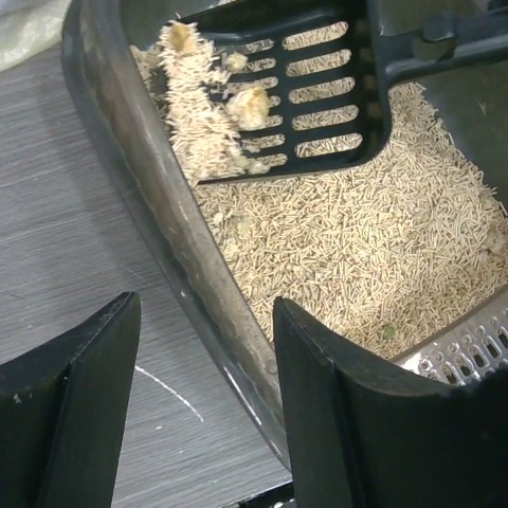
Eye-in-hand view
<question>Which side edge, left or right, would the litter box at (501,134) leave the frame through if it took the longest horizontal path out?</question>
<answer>left</answer>
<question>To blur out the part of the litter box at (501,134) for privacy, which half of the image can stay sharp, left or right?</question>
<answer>left</answer>
